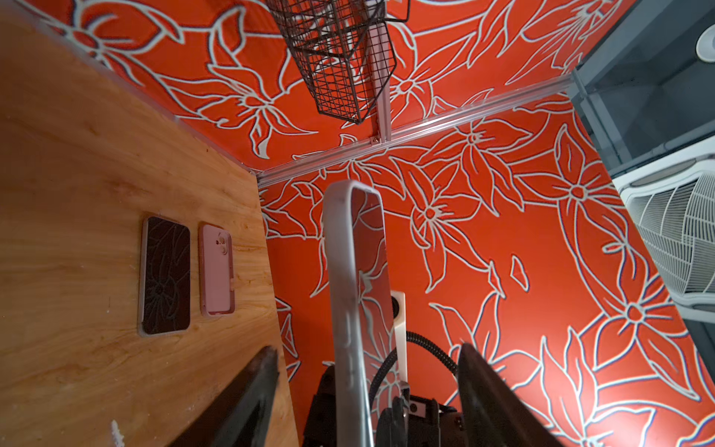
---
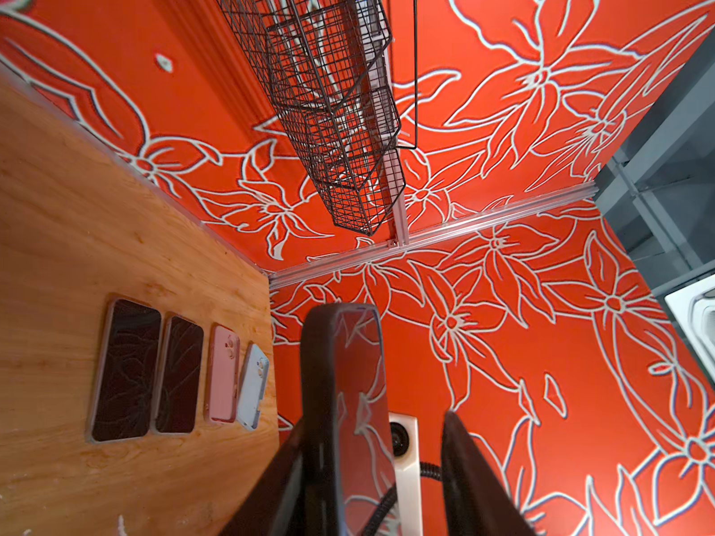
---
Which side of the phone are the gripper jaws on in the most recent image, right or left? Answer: right
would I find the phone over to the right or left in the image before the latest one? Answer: left
